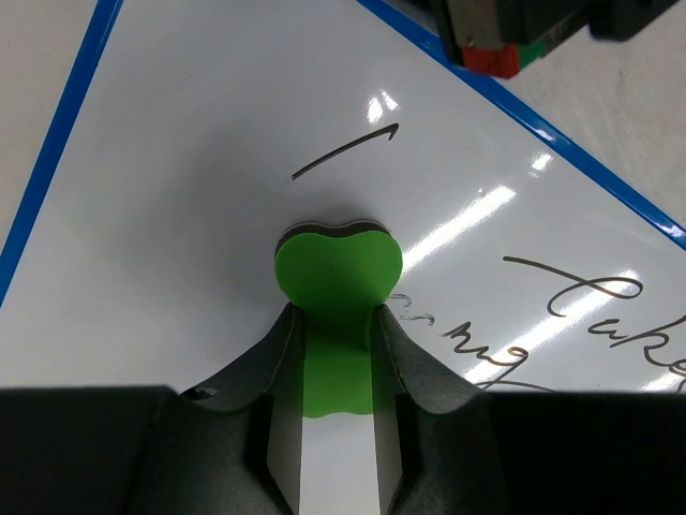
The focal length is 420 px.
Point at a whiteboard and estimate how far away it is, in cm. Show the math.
Location: (144, 284)
Edges: (26, 194), (639, 196)
Apparent span = √((639 − 26)² + (196 − 194)²) = 613 px
True span ≈ 21.2 cm
Depth = focal length × true span ÷ apparent span = 420 × 21.2 ÷ 613 = 14.5 cm
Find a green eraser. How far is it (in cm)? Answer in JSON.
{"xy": [337, 273], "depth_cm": 13.2}
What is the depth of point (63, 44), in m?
0.123
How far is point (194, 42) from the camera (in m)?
0.124
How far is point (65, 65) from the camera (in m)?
0.125
